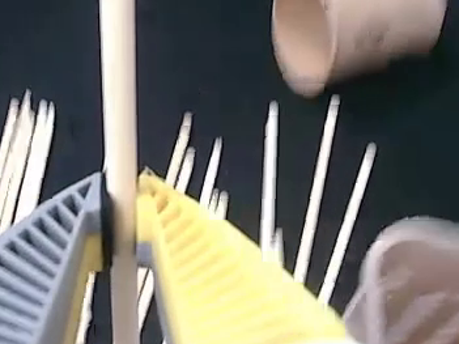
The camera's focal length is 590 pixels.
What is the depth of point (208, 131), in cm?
40.4
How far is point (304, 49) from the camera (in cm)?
39.7
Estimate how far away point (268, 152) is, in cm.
38.4
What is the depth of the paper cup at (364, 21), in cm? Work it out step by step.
True span ≈ 10.6 cm
Edges: (271, 25), (443, 19)
Span in the image = sqrt((443 - 271)^2 + (25 - 19)^2) = 172 px
Distance from the camera = focal length * true span / span in the image = 590 * 10.6 / 172 = 36.4 cm
